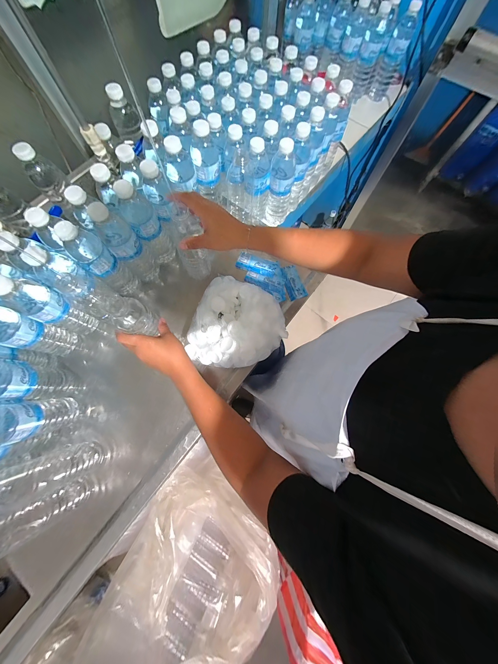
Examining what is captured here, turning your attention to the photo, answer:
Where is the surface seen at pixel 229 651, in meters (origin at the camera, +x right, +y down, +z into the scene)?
(-0.047, 0.787, 0.532)

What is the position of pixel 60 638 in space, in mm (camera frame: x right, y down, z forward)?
(-726, 1180, 831)

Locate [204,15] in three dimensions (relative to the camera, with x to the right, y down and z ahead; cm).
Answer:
(-11.2, -79.9, 54.5)

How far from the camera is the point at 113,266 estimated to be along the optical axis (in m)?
0.447

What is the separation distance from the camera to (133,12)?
0.631 meters

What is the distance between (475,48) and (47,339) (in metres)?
1.383

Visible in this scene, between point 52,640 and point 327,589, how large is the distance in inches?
55.63

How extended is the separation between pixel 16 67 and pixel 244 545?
1137 millimetres

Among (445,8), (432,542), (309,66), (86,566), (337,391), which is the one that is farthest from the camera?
(445,8)

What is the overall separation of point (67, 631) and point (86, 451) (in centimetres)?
109.2

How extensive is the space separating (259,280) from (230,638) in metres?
0.918

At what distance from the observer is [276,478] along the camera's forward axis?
291 millimetres

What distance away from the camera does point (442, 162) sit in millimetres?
1570

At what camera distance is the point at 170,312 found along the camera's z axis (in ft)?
1.872

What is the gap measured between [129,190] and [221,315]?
279 mm

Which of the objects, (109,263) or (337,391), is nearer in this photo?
(337,391)

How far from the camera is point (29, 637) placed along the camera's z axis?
1.233 ft

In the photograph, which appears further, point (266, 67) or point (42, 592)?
point (266, 67)

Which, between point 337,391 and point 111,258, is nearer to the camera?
point 337,391

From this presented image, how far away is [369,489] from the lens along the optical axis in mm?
170

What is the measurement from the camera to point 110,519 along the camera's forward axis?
0.436 meters

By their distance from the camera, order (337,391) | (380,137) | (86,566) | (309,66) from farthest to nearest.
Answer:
(380,137)
(309,66)
(86,566)
(337,391)

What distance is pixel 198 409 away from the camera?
0.352 meters
